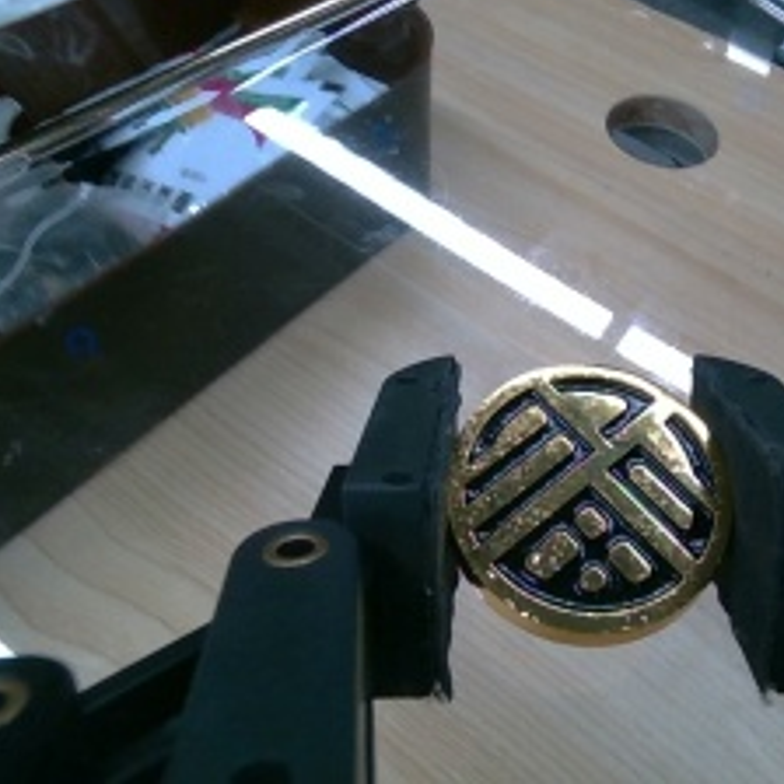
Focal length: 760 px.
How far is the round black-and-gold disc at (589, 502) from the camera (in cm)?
8.6
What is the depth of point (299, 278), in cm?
24.7
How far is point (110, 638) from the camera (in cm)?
19.3
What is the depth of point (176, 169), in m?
0.234
